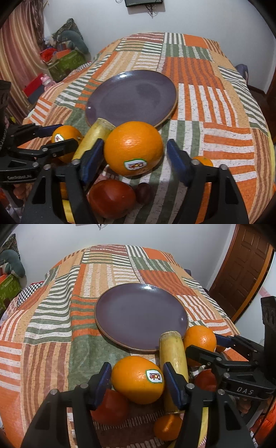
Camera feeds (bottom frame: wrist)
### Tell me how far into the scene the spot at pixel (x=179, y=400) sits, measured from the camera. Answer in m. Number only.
0.062

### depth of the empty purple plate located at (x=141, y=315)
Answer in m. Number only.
0.221

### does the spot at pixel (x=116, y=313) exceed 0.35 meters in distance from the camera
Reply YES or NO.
NO

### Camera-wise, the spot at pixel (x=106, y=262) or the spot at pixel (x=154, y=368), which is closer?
spot at pixel (x=154, y=368)

